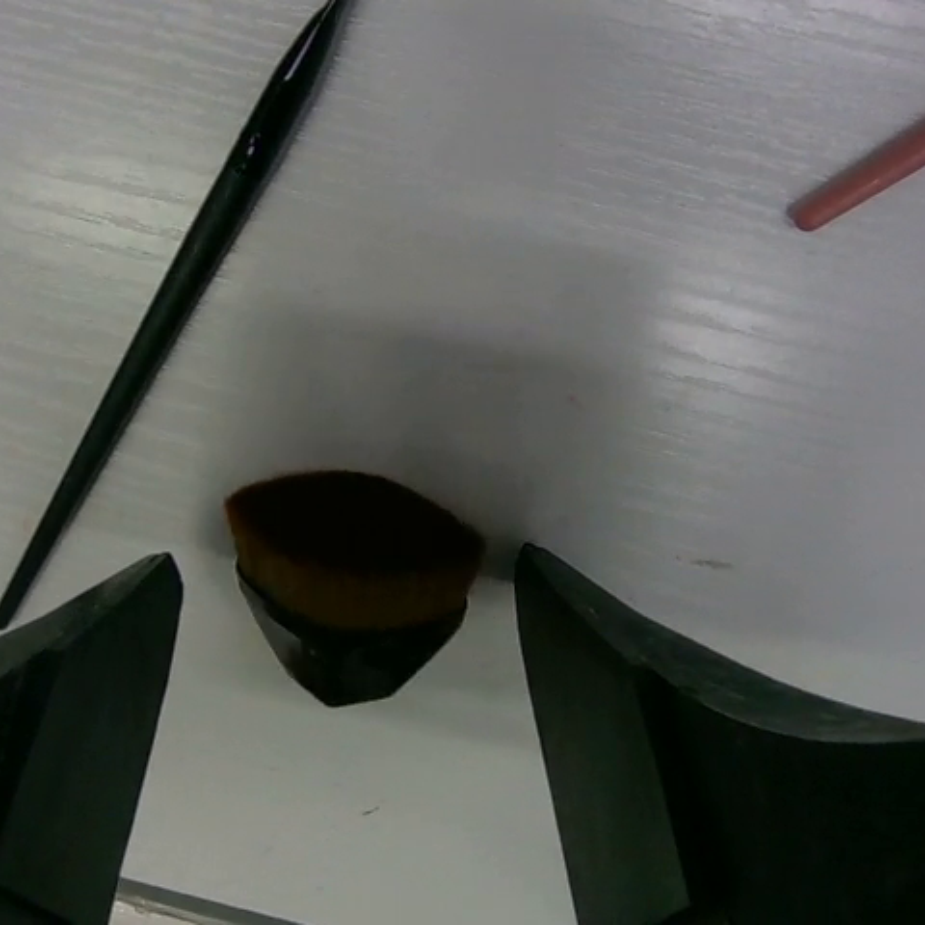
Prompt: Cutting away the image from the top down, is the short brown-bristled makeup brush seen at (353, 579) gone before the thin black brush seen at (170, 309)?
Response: no

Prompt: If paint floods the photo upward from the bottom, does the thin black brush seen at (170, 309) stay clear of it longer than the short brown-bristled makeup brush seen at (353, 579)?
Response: yes

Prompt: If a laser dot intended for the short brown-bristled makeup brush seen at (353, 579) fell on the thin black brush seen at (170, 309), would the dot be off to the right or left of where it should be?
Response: left

